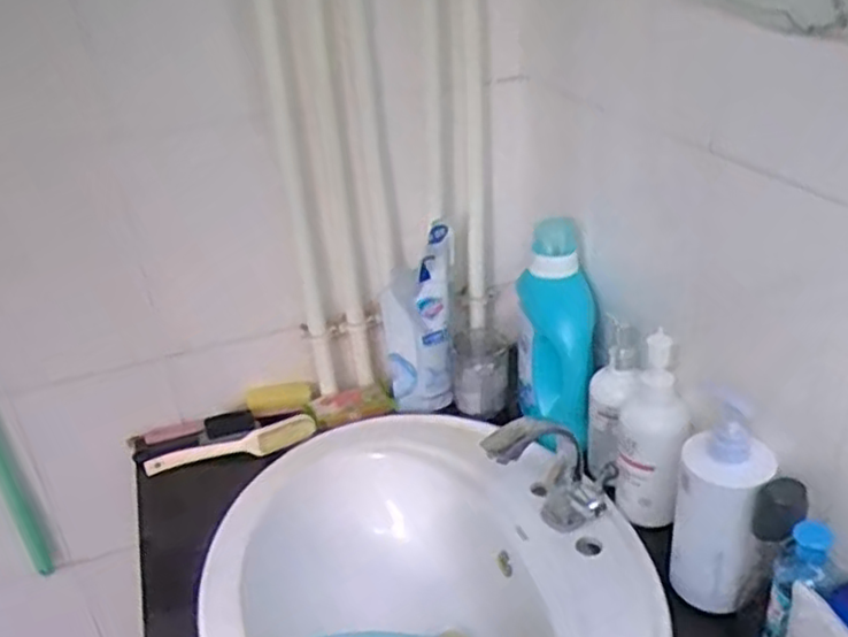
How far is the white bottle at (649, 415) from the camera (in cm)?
86.3
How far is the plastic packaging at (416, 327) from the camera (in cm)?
108.7
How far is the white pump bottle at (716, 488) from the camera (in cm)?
75.2
